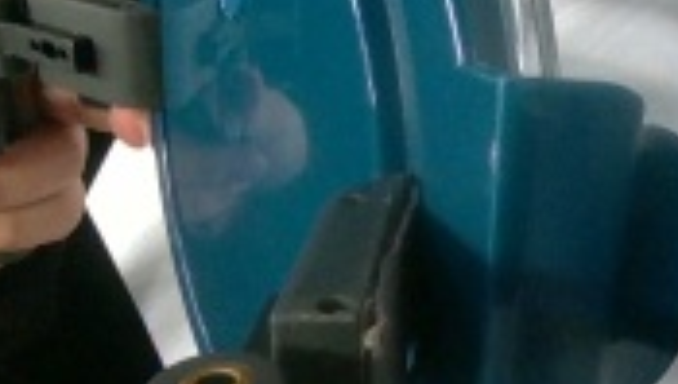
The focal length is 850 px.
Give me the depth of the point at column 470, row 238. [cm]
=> 8.6 centimeters.
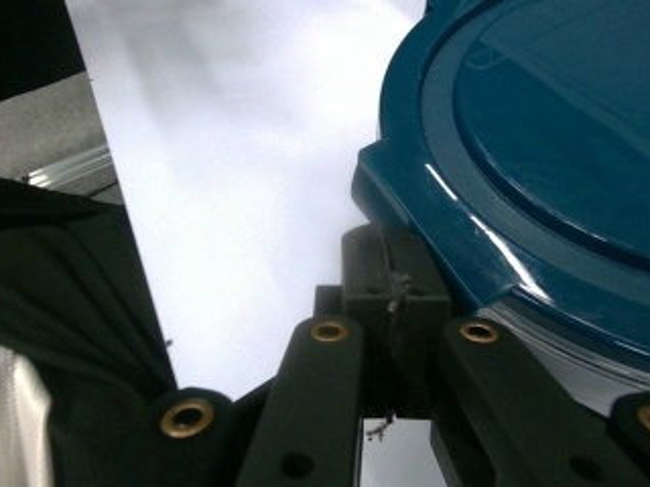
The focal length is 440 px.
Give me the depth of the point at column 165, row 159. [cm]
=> 22.3 centimeters.
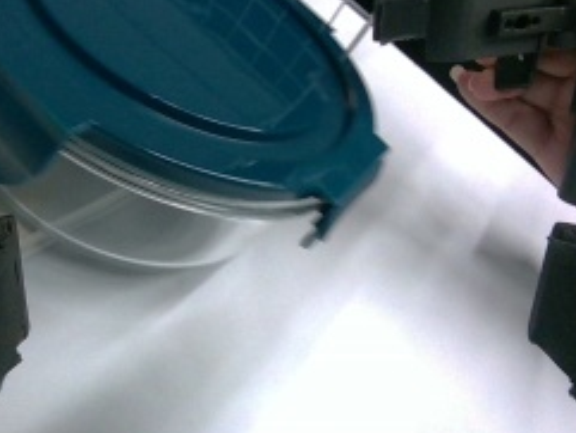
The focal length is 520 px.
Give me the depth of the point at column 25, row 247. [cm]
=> 16.8 centimeters.
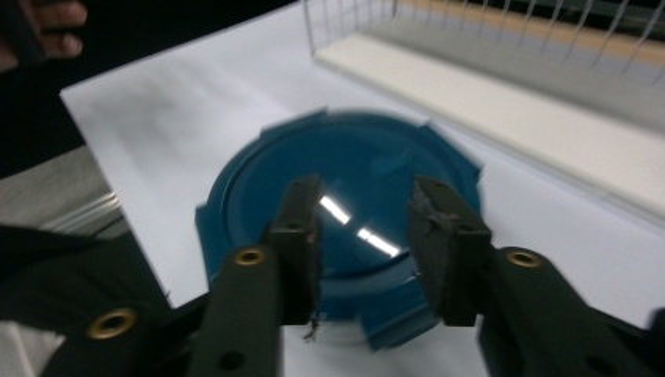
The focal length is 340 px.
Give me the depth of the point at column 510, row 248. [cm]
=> 7.2 centimeters.
